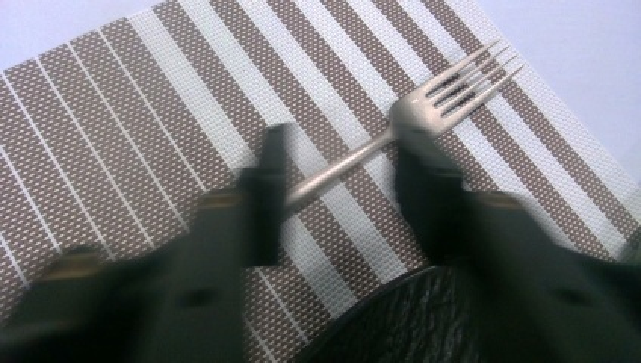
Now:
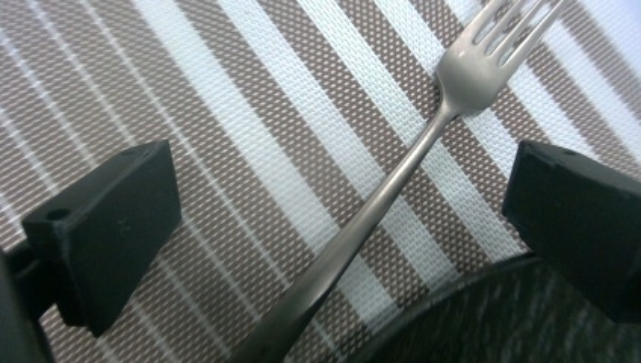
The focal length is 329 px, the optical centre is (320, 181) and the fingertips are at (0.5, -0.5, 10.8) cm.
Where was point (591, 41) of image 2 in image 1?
[526, 112]
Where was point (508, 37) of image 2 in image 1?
[455, 99]
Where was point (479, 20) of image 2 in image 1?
[432, 83]
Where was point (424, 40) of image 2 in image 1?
[382, 92]
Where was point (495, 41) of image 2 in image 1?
[443, 100]
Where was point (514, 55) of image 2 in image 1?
[459, 111]
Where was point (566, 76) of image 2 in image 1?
[506, 136]
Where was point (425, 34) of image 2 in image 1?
[384, 88]
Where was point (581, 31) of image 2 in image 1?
[519, 105]
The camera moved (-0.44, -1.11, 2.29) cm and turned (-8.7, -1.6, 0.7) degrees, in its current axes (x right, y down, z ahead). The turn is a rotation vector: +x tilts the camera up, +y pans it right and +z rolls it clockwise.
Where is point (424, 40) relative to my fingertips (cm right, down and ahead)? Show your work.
In image 1: (382, 92)
Lens distortion: small
Without the rotation = (382, 92) rotated by (8.7, 1.6, -0.7) degrees = (394, 34)
Shift in x = 394 - 424 = -30 px
Pixels from centre = 394 - 320 = 74 px
Depth = (focal length · move right - pixels from centre · move ahead) / shift = (329 · (-0.44) - 74 · 2.29) / (-30) = (-144.76 - 169.46) / (-30) = -314.22 / (-30) = 10.5 cm
Right of the camera = (x - centre x) · depth / focal length = (424 - 320) · 10.5 / 329 = 3.3 cm
Down from the camera = (y - centre y) · depth / focal length = (40 - 181) · 10.5 / 329 = -4.5 cm
From the fingertips = (right, down, depth) - fingertips = (3.3, -4.5, 10.5) - (0.5, -0.5, 10.8) = (2.8, -4.0, -0.3) cm
Between the fingers? no
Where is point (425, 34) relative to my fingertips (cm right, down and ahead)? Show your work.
In image 1: (384, 88)
Lens distortion: small
Without the rotation = (384, 88) rotated by (8.7, 1.6, -0.7) degrees = (396, 30)
Shift in x = 396 - 425 = -29 px
Pixels from centre = 396 - 320 = 76 px
Depth = (focal length · move right - pixels from centre · move ahead) / shift = (329 · (-0.44) - 76 · 2.29) / (-29) = (-144.76 - 174.04) / (-29) = -318.8 / (-29) = 11.0 cm
Right of the camera = (x - centre x) · depth / focal length = (425 - 320) · 11.0 / 329 = 3.5 cm
Down from the camera = (y - centre y) · depth / focal length = (34 - 181) · 11.0 / 329 = -4.9 cm
From the fingertips = (right, down, depth) - fingertips = (3.5, -4.9, 11.0) - (0.5, -0.5, 10.8) = (3.0, -4.4, 0.2) cm
Between the fingers? no
